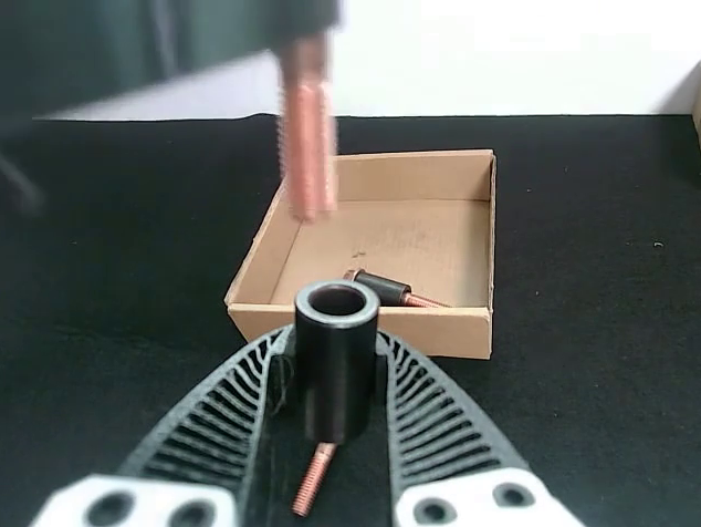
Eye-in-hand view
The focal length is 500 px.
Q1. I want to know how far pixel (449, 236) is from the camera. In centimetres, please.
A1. Its depth is about 36.8 cm.

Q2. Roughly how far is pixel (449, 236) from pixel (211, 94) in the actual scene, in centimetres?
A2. It comes to 30.2 cm.

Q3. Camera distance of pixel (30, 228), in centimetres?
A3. Roughly 53.6 cm.

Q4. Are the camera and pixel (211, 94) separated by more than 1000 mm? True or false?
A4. false

